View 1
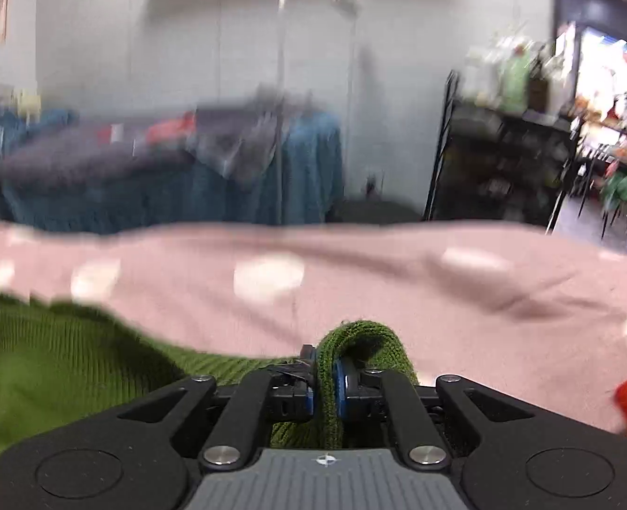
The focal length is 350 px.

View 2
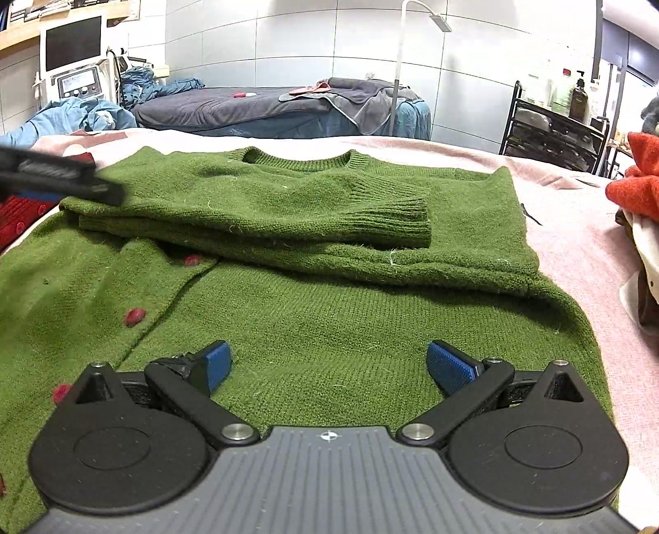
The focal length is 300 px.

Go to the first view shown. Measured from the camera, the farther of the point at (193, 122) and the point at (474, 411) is the point at (193, 122).
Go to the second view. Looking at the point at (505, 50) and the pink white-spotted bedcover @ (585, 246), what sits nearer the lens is the pink white-spotted bedcover @ (585, 246).
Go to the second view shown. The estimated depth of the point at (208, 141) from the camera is 21.5 inches.
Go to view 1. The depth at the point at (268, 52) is 48.3 inches.
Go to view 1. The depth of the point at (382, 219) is 40.6 inches.
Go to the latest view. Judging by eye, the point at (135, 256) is 7.7 inches from the camera.
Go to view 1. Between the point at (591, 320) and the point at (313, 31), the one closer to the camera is the point at (591, 320).
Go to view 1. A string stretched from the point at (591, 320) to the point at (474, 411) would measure 7.9 inches.
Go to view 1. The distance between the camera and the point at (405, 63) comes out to 42.6 inches.
